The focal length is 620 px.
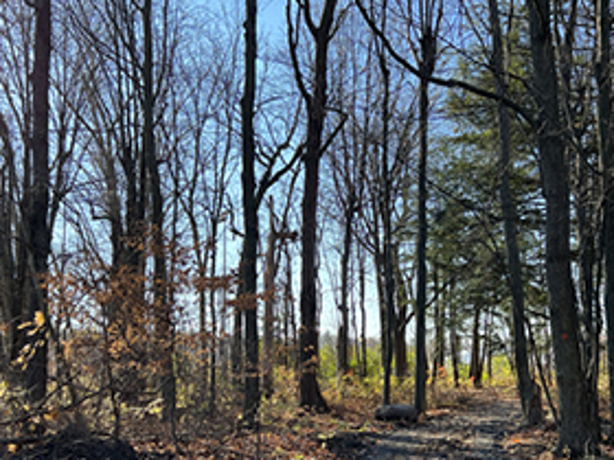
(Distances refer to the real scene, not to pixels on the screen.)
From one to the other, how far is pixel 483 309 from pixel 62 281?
12.2 m

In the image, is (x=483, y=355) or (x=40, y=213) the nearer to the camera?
(x=40, y=213)

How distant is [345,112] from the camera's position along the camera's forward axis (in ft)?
38.1

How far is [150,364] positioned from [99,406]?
0.61m

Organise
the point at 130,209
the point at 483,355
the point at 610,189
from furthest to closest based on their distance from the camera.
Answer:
the point at 483,355
the point at 130,209
the point at 610,189

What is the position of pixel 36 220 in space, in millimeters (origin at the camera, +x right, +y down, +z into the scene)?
(-2944, -86, 7260)

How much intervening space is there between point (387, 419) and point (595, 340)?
15.4 ft

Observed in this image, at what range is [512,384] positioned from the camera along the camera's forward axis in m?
17.9

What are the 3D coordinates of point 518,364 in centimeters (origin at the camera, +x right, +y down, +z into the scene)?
(316, 201, 887)

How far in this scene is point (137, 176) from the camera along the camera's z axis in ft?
38.0

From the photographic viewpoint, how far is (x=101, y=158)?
1197 cm

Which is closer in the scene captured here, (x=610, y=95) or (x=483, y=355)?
(x=610, y=95)

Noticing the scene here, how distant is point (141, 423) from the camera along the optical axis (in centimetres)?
609

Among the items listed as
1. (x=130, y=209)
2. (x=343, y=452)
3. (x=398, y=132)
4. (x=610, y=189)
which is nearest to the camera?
(x=610, y=189)

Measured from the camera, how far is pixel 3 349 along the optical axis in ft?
20.1

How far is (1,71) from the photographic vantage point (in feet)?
36.1

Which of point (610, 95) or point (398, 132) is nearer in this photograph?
point (610, 95)

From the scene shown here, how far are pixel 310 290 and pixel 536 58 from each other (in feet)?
20.1

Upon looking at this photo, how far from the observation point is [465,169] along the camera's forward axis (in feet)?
43.3

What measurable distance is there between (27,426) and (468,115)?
30.7 feet

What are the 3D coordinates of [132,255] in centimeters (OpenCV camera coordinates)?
(-199, 31, 749)

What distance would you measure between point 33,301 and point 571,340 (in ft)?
17.5

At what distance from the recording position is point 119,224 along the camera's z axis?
10.8m
